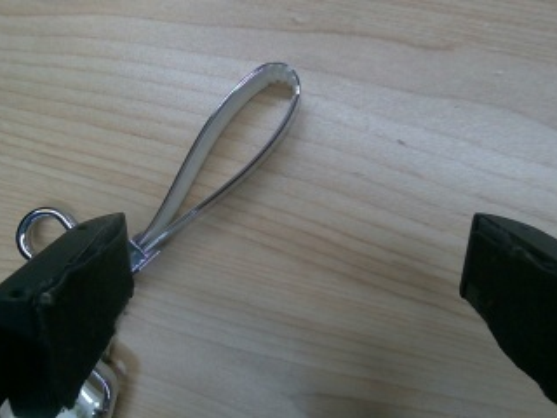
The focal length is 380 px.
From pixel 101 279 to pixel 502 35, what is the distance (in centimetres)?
13.7

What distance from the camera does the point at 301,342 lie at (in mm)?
132

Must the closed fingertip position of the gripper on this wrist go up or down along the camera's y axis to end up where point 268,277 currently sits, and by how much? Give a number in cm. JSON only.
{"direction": "down", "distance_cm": 1.8}

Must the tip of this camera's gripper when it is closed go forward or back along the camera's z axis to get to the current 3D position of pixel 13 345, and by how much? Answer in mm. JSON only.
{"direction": "back", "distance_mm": 54}

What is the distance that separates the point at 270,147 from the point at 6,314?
0.091 meters

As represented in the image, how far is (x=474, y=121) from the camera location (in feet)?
0.409

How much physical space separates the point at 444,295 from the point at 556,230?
0.130 ft

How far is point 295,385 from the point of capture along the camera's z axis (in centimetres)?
13.3

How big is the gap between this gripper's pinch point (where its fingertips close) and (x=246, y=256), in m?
0.029

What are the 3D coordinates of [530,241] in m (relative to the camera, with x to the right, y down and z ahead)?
(0.050, 0.006, 0.076)

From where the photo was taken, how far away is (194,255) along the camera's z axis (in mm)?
137

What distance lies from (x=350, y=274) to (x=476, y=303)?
0.045 m

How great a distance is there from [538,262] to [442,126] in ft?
0.216

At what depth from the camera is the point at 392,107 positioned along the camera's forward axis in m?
0.128

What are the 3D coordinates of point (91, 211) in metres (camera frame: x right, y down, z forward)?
(-0.071, 0.001, 0.141)

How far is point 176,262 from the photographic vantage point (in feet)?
0.451

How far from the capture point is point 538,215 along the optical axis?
0.123 metres

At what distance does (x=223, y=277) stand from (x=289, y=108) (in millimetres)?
64

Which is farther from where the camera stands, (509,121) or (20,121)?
(20,121)

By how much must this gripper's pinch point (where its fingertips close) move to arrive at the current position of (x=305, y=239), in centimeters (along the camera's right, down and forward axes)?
(0.4, 0.4, 1.9)

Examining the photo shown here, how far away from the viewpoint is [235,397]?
135 millimetres

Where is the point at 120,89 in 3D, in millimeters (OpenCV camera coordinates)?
(-59, -45, 139)

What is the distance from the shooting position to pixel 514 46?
123 millimetres
